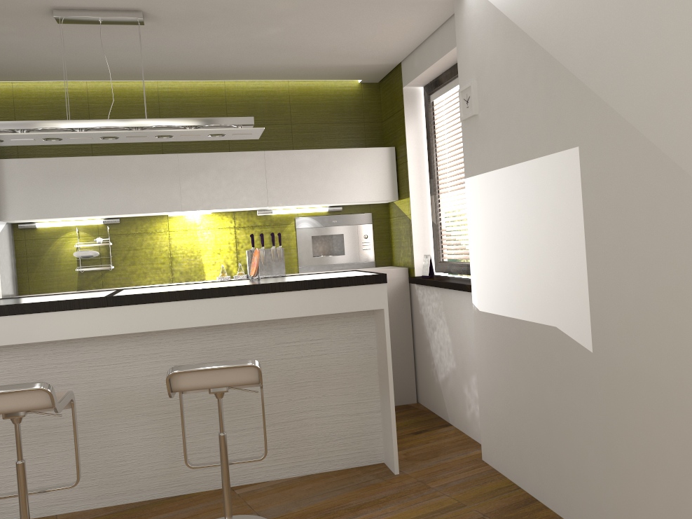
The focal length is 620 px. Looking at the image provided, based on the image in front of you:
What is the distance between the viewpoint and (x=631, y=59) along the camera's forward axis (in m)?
2.19

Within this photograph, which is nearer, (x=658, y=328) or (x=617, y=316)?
(x=658, y=328)

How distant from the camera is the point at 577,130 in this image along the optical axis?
252 centimetres

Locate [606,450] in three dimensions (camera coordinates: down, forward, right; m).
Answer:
(0.76, 2.49, 1.04)

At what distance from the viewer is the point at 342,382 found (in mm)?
3626

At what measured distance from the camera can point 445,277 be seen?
179 inches

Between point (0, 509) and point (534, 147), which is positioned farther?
point (0, 509)

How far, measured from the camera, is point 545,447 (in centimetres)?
294

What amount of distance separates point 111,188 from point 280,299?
1.94 meters

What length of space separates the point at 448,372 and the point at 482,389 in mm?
767

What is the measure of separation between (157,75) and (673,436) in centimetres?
410

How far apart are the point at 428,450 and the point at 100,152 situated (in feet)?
10.8

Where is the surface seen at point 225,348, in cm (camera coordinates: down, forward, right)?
(50, 347, -67)

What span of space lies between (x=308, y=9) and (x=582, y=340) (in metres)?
2.34

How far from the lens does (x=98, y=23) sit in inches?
136

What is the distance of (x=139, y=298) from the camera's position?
315 cm

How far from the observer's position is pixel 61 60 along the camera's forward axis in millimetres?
4170

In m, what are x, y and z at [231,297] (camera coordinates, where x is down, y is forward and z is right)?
(0.20, 3.27, -0.60)

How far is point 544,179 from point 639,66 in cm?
71

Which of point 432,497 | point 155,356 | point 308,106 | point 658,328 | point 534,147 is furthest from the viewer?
point 308,106

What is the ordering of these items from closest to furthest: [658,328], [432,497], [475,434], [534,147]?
[658,328] < [534,147] < [432,497] < [475,434]

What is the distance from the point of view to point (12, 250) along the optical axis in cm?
461

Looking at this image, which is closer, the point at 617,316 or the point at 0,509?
the point at 617,316
